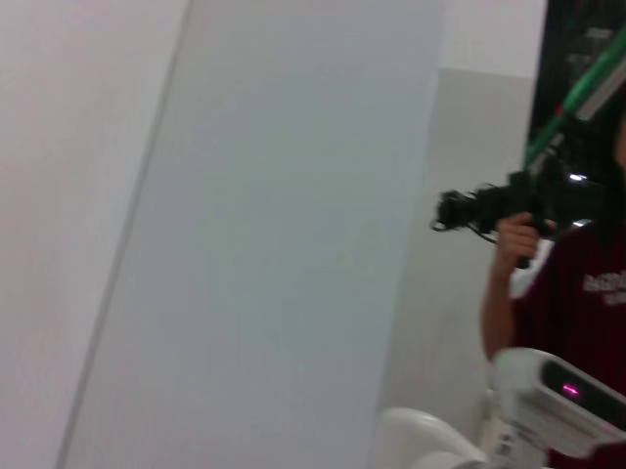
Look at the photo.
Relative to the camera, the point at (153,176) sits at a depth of 877 millimetres.
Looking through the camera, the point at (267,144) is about 885 millimetres away.
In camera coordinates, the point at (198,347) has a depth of 819 millimetres.
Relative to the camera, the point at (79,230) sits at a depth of 740 millimetres.
